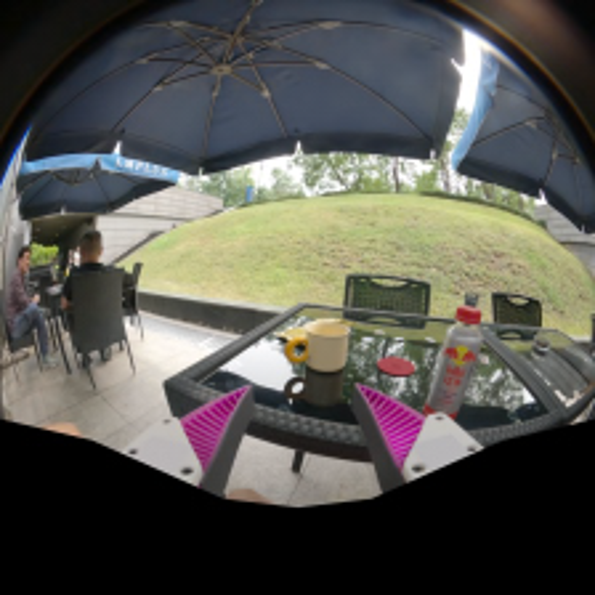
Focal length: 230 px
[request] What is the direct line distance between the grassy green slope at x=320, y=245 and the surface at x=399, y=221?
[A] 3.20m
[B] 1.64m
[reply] B
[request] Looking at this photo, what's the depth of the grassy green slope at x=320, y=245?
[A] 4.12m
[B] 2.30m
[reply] A
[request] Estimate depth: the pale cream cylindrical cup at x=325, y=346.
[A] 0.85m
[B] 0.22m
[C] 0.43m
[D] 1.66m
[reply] C
